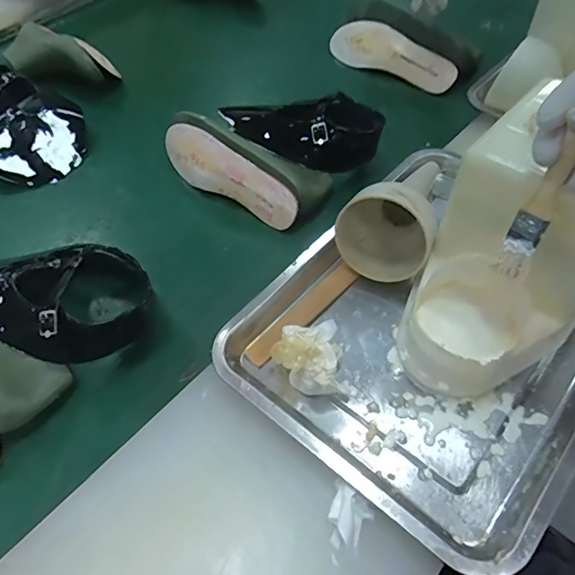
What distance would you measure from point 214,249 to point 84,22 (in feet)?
2.419

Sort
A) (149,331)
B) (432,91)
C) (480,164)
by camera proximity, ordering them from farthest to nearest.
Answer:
(432,91) > (149,331) > (480,164)

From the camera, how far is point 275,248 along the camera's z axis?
0.595m

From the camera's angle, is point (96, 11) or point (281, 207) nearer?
point (281, 207)

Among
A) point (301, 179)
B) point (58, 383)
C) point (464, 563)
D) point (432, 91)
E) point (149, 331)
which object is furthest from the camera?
point (432, 91)

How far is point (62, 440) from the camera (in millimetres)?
455

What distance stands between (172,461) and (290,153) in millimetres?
400

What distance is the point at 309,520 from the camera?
0.375 metres

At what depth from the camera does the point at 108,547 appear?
366 millimetres

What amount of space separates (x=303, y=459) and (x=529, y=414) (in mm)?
191

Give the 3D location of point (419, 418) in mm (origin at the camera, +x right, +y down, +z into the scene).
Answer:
(109, 109, 410)

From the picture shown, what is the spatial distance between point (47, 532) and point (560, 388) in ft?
1.410

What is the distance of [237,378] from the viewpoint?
422 millimetres

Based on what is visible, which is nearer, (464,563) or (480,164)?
(464,563)

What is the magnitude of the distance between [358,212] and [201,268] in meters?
0.202

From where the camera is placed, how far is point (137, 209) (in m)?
0.658

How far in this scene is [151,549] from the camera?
1.214 ft

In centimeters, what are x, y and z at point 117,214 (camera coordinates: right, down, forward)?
(-22.9, -9.9, 65.6)

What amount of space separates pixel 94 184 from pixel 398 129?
17.79 inches

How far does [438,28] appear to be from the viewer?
74.4 cm

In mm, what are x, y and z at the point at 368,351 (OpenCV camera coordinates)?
(74, 59, 450)

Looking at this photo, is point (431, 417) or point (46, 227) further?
point (46, 227)

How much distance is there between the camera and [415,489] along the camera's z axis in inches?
14.86
